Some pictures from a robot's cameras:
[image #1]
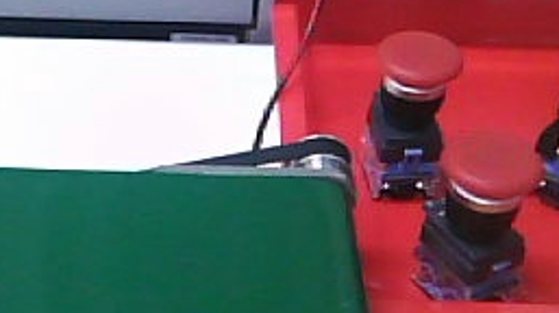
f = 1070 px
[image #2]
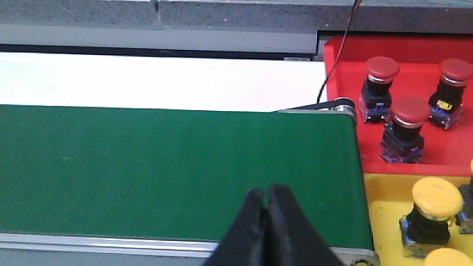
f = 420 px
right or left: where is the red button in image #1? Right.
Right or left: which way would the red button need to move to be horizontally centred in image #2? Left.
